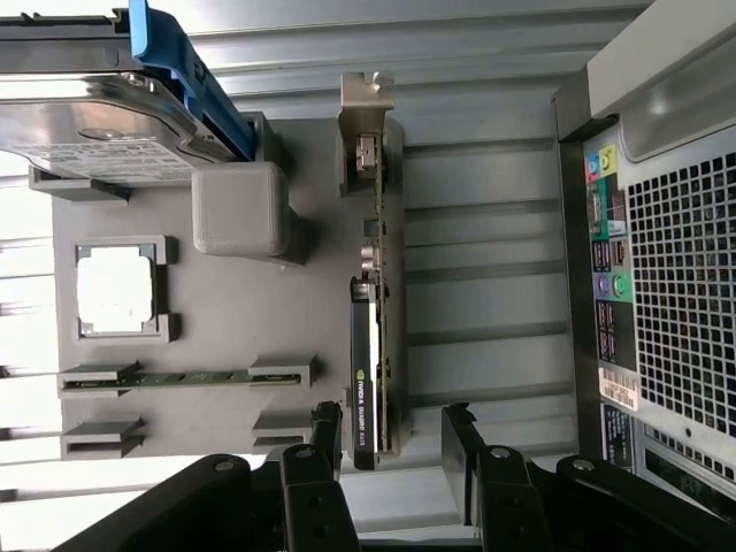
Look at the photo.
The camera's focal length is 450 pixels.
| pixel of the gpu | (373, 277) |
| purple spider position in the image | not in the image |
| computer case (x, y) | (667, 229) |
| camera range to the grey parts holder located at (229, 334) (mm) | 283 |
